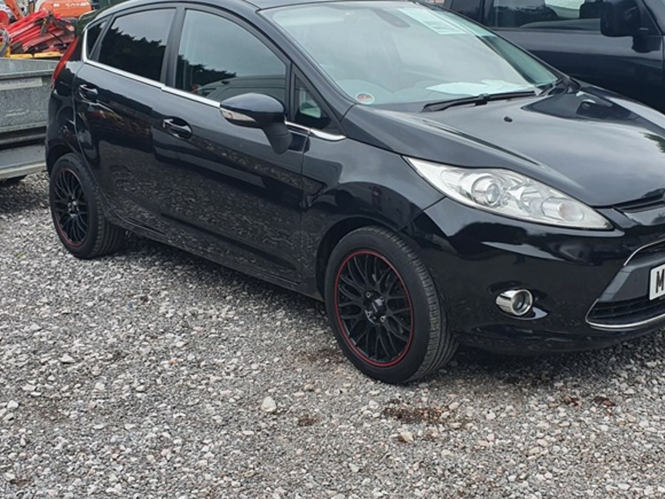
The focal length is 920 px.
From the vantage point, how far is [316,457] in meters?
3.48

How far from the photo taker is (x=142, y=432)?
379 cm

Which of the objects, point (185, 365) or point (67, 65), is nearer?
point (185, 365)

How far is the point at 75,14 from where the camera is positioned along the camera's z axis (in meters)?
25.1

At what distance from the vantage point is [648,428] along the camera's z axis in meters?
3.48

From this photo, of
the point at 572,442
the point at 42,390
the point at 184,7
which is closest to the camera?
the point at 572,442

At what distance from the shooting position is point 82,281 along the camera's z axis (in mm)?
5625

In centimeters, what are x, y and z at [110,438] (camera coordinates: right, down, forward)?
(-88, 75, 377)

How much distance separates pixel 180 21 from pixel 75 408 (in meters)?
2.22

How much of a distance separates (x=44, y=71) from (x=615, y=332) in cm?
588

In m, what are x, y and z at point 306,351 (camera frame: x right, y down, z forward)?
(-0.12, 0.48, 4.41)

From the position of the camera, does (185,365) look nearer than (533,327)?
No

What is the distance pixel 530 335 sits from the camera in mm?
3632

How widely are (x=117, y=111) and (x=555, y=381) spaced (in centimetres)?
291

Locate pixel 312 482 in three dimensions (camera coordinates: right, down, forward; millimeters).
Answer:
(-68, 827, 3313)

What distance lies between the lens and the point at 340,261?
406 centimetres

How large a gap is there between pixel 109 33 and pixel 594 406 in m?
3.68

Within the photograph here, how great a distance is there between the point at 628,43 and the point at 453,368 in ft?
8.48

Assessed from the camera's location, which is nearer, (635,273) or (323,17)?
(635,273)

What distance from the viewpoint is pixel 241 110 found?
421 cm

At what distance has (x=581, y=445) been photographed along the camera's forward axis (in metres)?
3.40

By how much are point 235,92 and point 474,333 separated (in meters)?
1.81

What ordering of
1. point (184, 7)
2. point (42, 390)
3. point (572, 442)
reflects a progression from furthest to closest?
1. point (184, 7)
2. point (42, 390)
3. point (572, 442)
